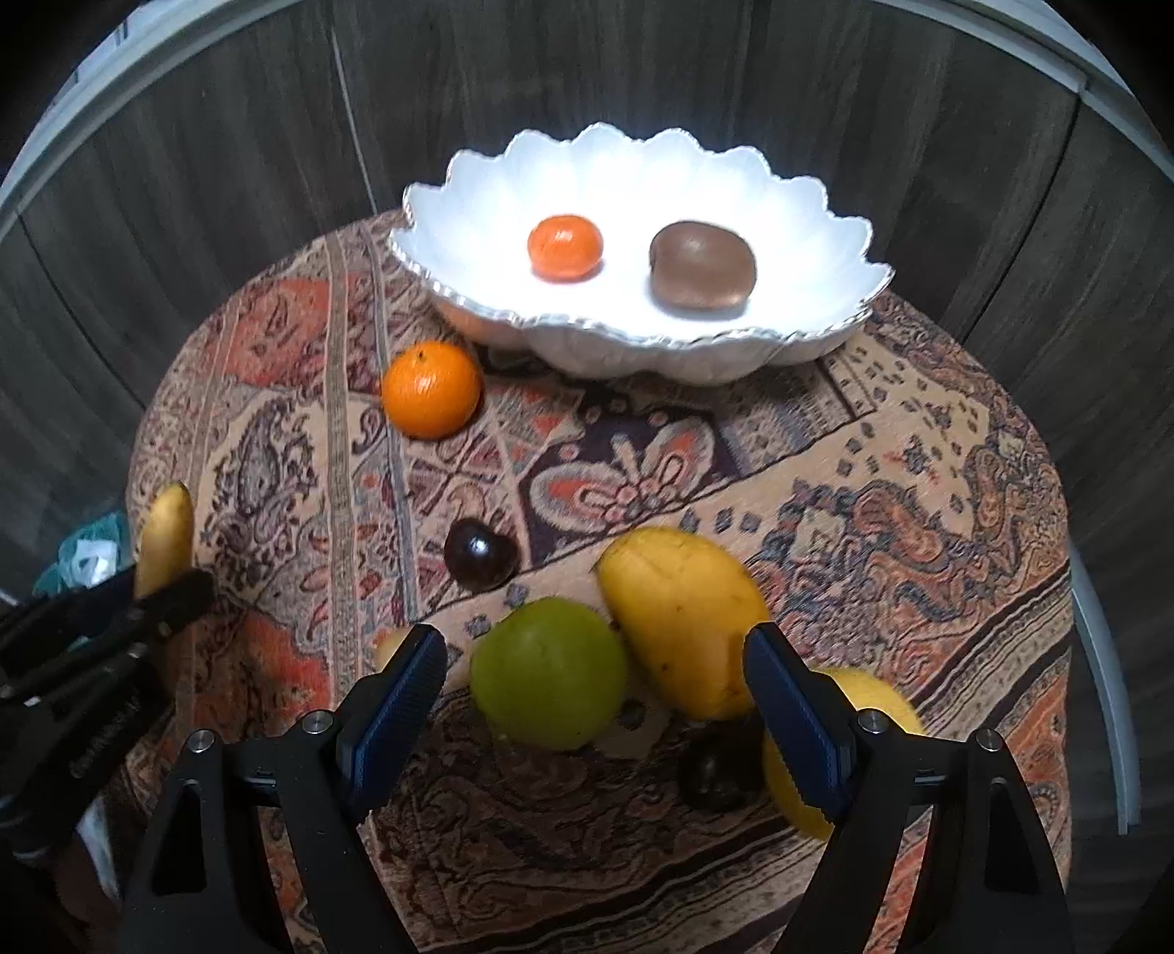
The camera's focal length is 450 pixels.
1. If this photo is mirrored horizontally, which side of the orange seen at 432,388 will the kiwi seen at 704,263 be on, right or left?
left
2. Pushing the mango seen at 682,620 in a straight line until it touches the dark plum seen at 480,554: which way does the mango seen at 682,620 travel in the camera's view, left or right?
left
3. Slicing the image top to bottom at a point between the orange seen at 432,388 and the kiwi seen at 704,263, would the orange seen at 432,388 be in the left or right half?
left
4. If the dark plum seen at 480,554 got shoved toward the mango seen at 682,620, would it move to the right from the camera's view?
yes
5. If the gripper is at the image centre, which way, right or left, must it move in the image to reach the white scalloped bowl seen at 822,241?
right
